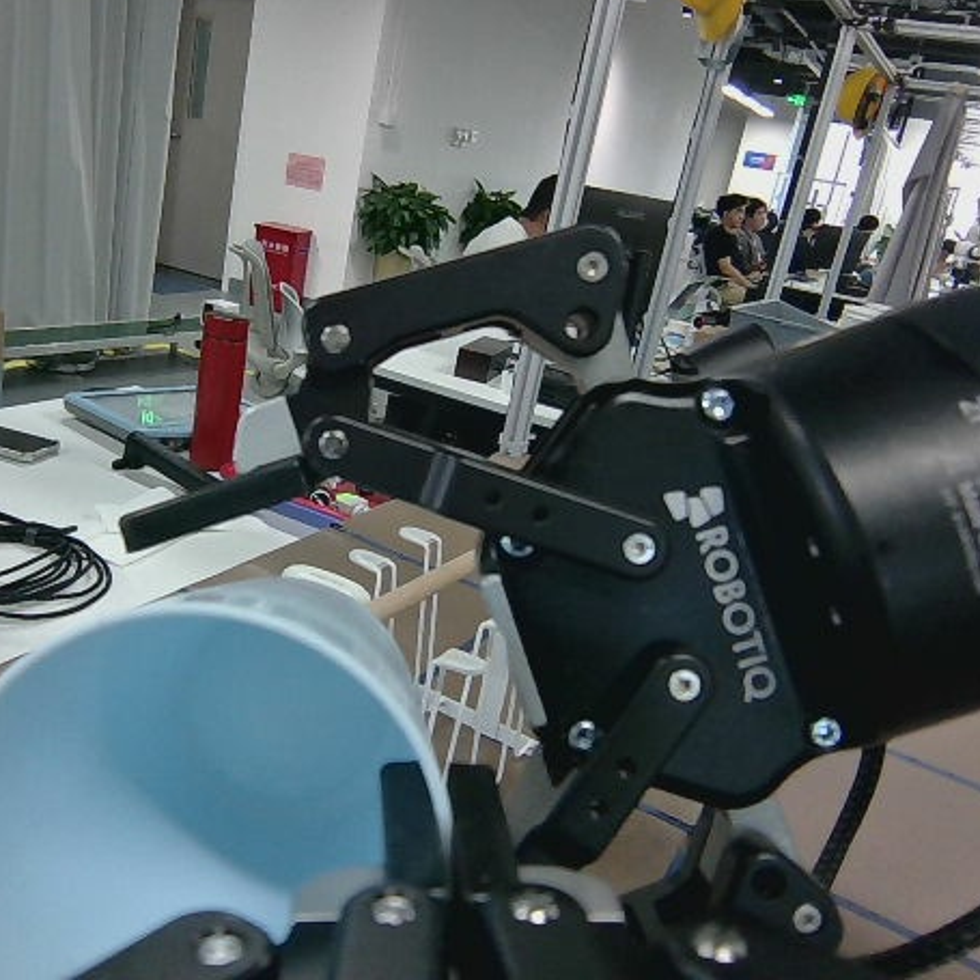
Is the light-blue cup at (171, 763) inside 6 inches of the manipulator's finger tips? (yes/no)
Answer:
Yes
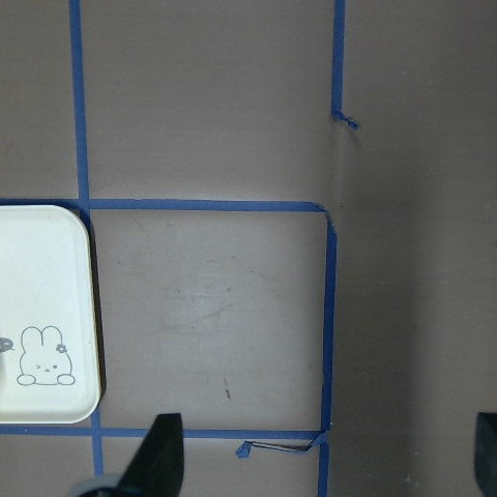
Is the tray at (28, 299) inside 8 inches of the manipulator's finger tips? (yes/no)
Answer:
No
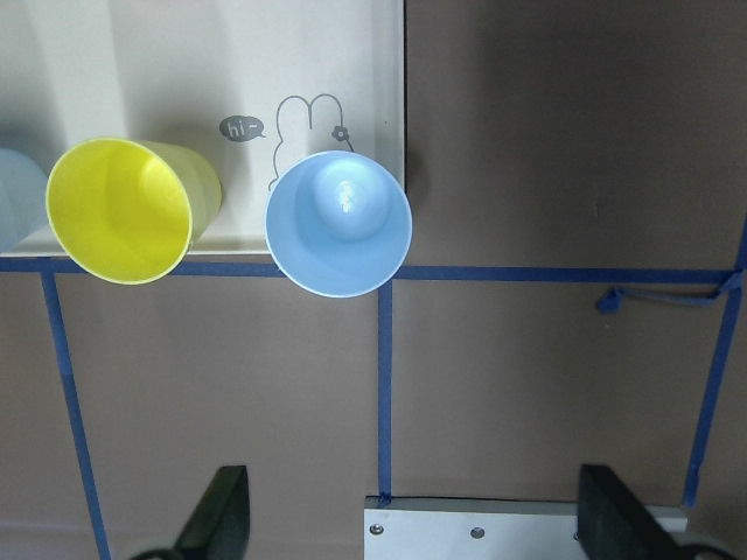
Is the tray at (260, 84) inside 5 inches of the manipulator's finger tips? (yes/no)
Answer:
No
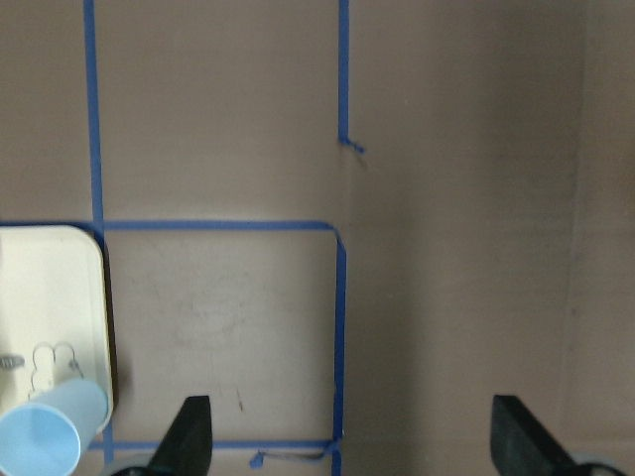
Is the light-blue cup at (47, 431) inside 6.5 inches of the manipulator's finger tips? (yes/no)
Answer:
No
